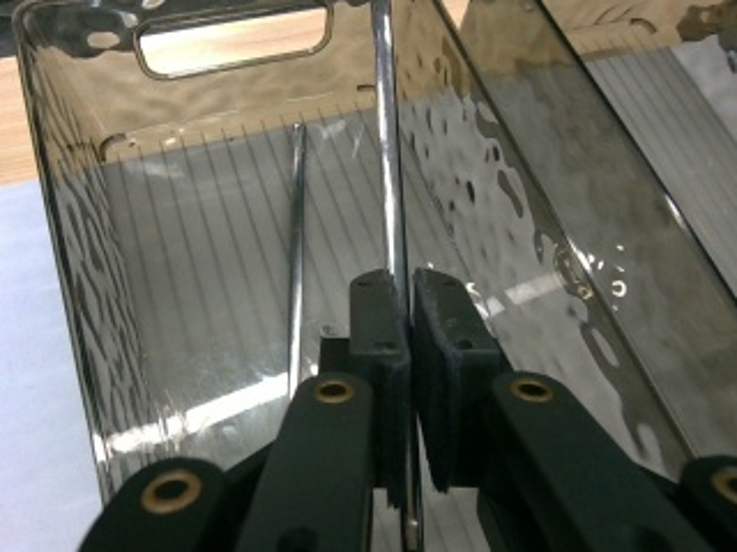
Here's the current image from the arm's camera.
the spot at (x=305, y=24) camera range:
230 millimeters
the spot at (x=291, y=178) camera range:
244 millimeters
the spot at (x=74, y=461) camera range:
183 millimeters
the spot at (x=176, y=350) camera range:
205 millimeters
